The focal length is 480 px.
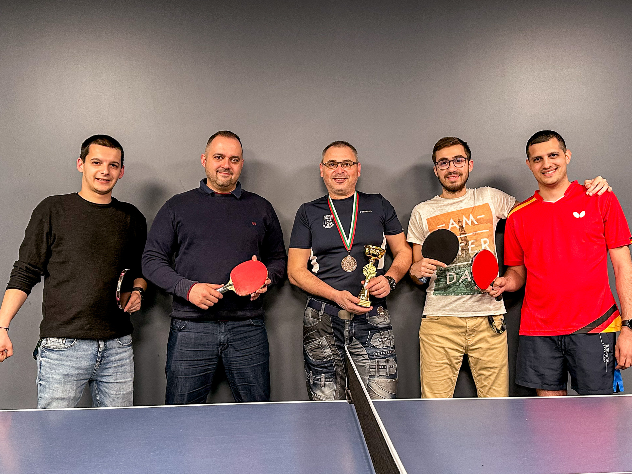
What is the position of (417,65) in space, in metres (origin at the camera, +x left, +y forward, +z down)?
(-0.79, 3.68, -1.33)

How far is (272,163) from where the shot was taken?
12.0 feet

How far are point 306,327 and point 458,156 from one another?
5.10ft

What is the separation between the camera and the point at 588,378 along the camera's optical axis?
284 cm

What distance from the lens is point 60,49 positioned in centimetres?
364

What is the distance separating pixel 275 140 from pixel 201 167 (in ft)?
1.98

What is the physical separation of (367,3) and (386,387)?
2854 millimetres

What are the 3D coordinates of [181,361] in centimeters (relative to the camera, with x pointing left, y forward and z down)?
(87, 307, 80)

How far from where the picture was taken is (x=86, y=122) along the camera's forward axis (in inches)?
144

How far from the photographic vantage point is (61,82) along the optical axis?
3649 mm

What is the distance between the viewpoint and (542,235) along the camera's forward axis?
3.01m

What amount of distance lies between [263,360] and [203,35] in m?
2.47

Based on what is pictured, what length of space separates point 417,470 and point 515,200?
242 cm

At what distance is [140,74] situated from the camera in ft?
12.0

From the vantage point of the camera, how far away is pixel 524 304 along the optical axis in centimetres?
312

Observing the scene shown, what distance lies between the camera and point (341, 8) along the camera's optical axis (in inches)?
144

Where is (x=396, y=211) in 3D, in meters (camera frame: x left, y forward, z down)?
(-0.62, 3.67, -0.19)

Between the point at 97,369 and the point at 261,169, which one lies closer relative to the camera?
the point at 97,369

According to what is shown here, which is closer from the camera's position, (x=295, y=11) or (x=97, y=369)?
(x=97, y=369)

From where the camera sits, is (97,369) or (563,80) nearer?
(97,369)

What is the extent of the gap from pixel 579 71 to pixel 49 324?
4182 mm
